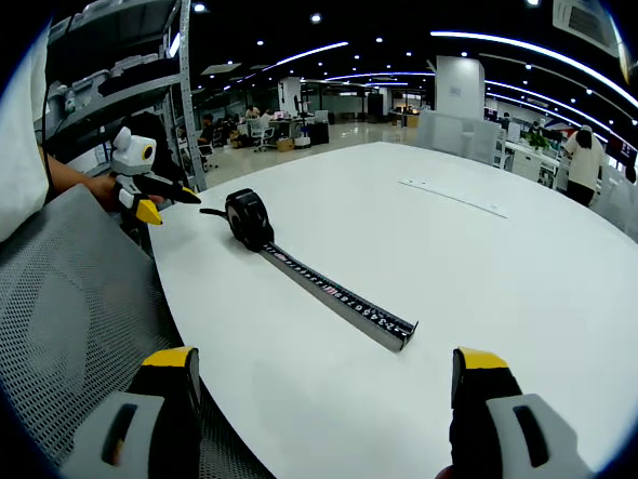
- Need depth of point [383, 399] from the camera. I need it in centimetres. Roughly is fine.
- About 15cm.
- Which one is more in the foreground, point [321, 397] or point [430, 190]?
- Point [321, 397].
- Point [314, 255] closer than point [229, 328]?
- No.
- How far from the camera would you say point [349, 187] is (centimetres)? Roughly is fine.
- About 55cm.
